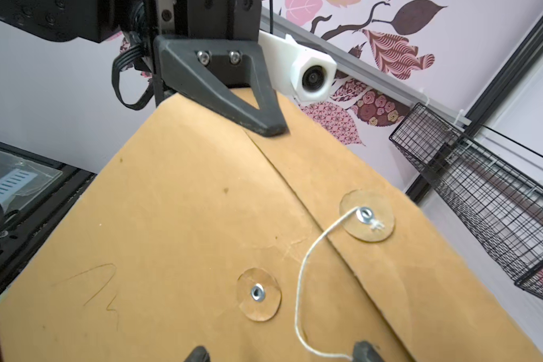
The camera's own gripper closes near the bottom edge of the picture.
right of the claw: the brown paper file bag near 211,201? no
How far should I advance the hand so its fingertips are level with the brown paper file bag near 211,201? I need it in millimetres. 66 mm
